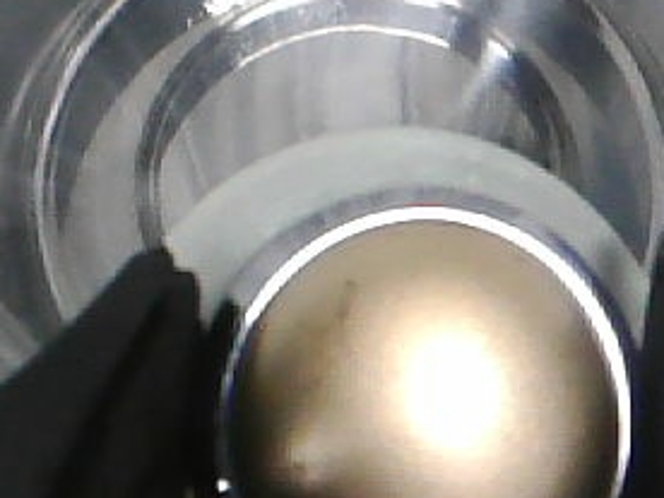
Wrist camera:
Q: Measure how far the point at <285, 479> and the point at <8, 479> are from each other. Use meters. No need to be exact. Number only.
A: 0.03
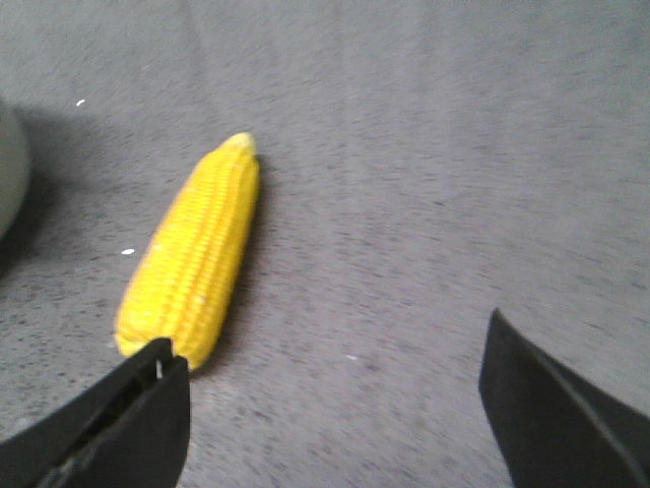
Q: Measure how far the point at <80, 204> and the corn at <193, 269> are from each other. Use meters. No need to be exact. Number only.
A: 0.15
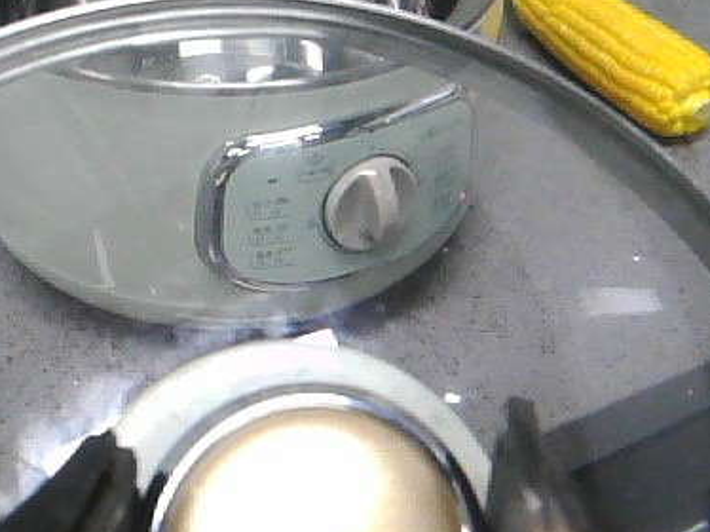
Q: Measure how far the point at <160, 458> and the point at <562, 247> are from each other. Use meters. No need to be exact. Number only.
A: 0.38
